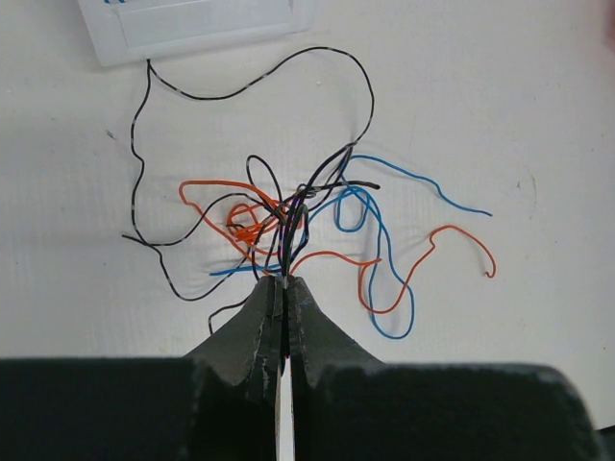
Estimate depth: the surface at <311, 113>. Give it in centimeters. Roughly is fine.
28cm
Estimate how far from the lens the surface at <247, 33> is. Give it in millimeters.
230mm
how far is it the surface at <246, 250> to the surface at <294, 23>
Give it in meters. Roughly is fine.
0.14m
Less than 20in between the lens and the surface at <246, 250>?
yes
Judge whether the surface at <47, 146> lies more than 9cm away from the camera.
yes
